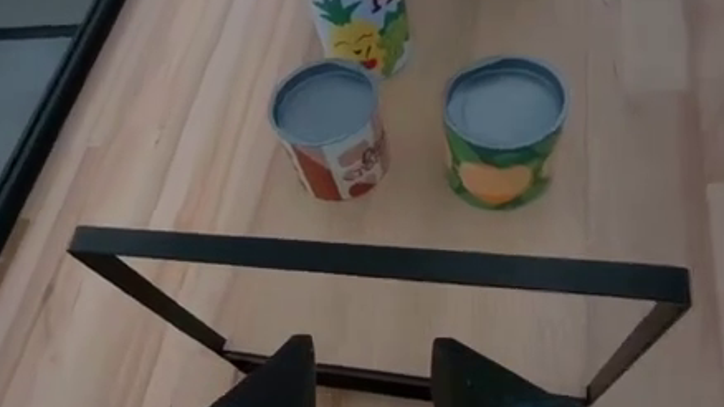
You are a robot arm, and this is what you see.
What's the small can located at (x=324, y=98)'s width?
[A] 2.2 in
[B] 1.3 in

A

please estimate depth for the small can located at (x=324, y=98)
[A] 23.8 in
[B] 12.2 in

B

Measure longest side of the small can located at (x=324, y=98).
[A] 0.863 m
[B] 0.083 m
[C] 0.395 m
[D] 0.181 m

B

